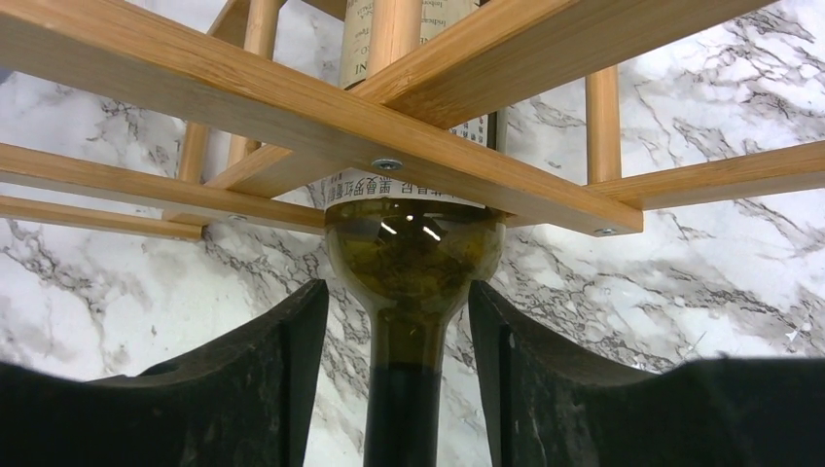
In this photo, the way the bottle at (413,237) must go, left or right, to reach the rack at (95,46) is left.
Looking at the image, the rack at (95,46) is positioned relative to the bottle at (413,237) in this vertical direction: up.
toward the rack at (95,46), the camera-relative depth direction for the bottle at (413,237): closer
